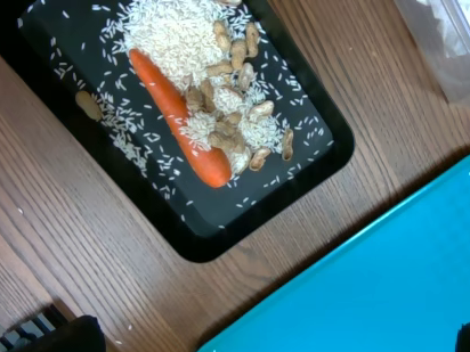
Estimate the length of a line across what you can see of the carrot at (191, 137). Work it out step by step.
Actual span ≈ 13.5 cm
Edge pixels: (129, 54), (225, 183)
Span in the image = √((225 − 129)² + (183 − 54)²) = 161 px
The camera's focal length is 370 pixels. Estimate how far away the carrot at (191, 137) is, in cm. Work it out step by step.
Distance from the camera = focal length × actual span / span in the image = 370 × 13.5 / 161 = 31.0 cm
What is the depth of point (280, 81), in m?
0.334
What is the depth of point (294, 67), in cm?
32.9
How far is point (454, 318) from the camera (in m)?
0.418
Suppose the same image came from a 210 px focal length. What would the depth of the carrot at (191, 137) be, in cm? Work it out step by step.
Distance from the camera = focal length × actual span / span in the image = 210 × 13.5 / 161 = 17.6 cm
